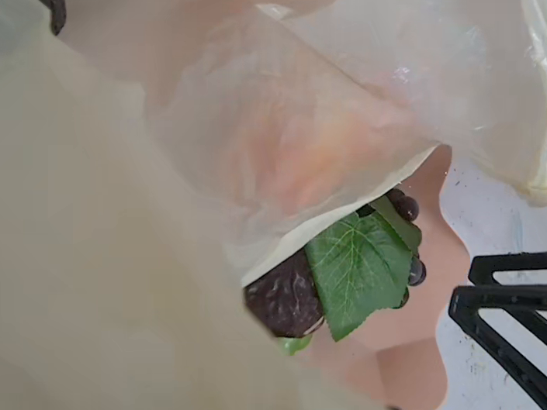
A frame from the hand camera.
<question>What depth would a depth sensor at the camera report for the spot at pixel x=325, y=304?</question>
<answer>The spot at pixel x=325, y=304 is at a depth of 11.9 inches.</answer>
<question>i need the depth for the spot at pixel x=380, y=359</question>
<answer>The range from the camera to the spot at pixel x=380, y=359 is 15.6 inches.</answer>
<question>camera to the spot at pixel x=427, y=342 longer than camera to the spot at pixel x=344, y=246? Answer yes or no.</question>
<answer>Yes.</answer>
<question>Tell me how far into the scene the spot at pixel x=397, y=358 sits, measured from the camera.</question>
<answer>The spot at pixel x=397, y=358 is at a depth of 15.6 inches.</answer>
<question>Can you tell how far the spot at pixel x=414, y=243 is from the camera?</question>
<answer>The camera is separated from the spot at pixel x=414, y=243 by 12.8 inches.</answer>
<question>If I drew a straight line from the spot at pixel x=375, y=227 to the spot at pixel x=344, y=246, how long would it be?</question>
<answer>distance from the spot at pixel x=375, y=227 to the spot at pixel x=344, y=246 is roughly 0.9 inches</answer>
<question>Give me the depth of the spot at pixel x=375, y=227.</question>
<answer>The scene depth at the spot at pixel x=375, y=227 is 12.1 inches.</answer>
